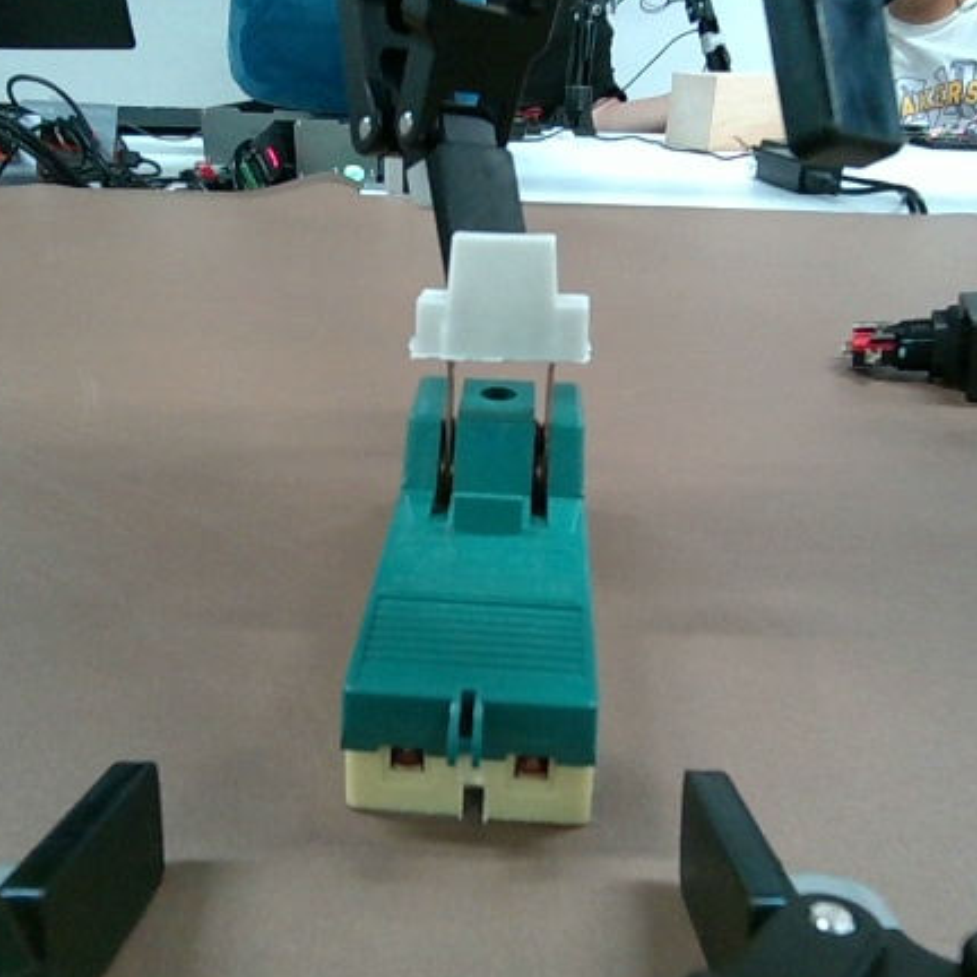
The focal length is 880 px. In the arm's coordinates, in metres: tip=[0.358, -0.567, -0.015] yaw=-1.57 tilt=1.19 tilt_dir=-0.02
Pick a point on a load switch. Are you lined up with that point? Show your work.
Load switch: at (476, 614)
Spot straight below the gripper: (424, 818)
Error right in the picture ≈ 0.008 m
Error up in the picture ≈ 0.020 m
Picture right, in the arm's axes = (cos(yaw), sin(yaw)) = (cos(-1.57), sin(-1.57)) = (0.001, -1.000)
Picture up, in the arm's axes = (-sin(yaw), cos(yaw)) = (1.000, 0.001)
Move = error right * picture right + error up * picture up = 0.008 * (0.001, -1.000) + 0.020 * (1.000, 0.001) = (0.020, -0.008) m
Goal = tip + move = (0.358, -0.567) + (0.020, -0.008) = (0.378, -0.575) m
Distance to move = sqrt(0.020^2 + (-0.008)^2) = 0.022 m
Lined up (within 0.02 m)? 0.022 >= 0.02, so no
